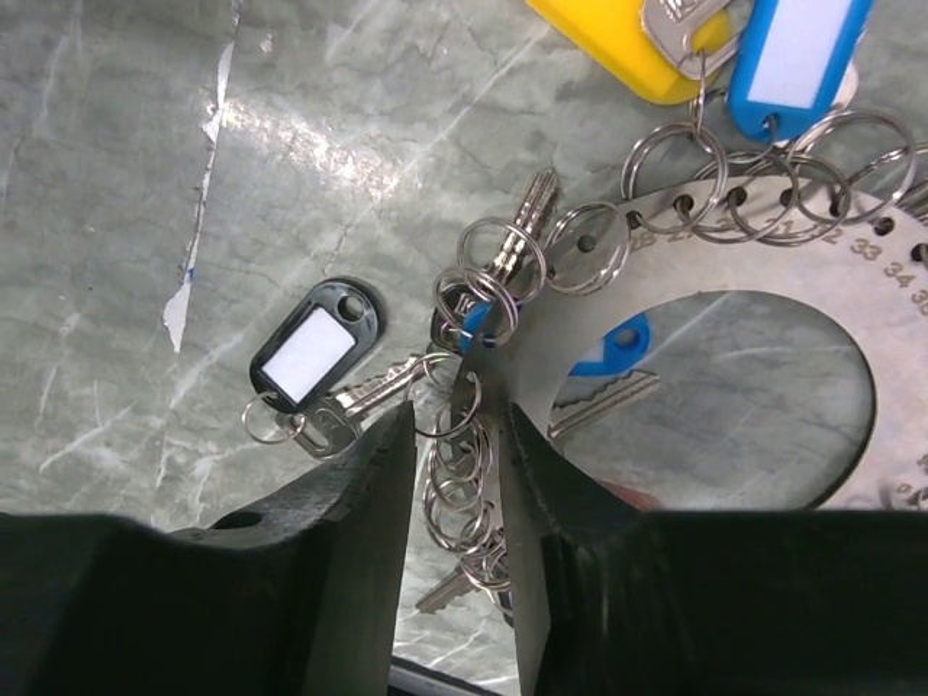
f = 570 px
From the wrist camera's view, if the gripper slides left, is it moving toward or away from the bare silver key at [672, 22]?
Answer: away from
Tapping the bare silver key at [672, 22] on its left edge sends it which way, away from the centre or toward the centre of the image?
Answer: away from the centre
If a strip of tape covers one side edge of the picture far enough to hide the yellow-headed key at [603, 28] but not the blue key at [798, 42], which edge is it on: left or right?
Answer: left
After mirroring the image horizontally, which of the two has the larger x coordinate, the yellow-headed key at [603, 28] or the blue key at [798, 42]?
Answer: the yellow-headed key
